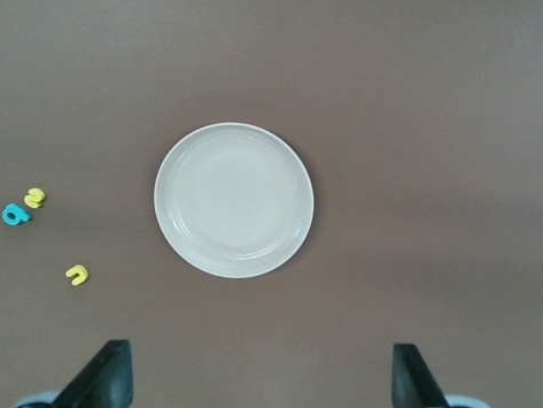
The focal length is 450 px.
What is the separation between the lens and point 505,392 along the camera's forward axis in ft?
2.019

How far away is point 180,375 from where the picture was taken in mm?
657

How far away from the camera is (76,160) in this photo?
58.5 cm

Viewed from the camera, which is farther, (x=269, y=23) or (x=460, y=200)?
(x=460, y=200)

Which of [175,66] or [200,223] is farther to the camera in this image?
[200,223]

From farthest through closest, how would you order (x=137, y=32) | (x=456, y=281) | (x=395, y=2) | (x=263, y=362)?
(x=263, y=362) → (x=456, y=281) → (x=137, y=32) → (x=395, y=2)

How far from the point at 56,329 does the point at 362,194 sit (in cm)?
47.4

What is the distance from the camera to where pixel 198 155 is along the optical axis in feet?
1.835

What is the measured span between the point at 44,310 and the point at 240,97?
1.361ft

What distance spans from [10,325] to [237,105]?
1.510 ft

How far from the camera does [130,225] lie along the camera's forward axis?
60.2 centimetres

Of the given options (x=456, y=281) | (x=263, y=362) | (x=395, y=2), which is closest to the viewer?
(x=395, y=2)

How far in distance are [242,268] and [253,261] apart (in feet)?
0.054

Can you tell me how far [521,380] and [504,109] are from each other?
1.249ft

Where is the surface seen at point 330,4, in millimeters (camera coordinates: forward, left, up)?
(506, -68, 233)

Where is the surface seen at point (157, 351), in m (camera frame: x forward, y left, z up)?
(0.650, 0.162, -0.210)

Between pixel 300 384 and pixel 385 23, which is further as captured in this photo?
pixel 300 384

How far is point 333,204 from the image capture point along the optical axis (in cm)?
56.8

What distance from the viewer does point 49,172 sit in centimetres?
59.3

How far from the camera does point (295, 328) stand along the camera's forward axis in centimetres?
62.0

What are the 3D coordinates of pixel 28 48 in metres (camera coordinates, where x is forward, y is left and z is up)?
(0.553, 0.299, 0.191)

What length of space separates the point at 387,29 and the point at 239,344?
45.9 centimetres

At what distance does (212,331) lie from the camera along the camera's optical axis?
63.3cm
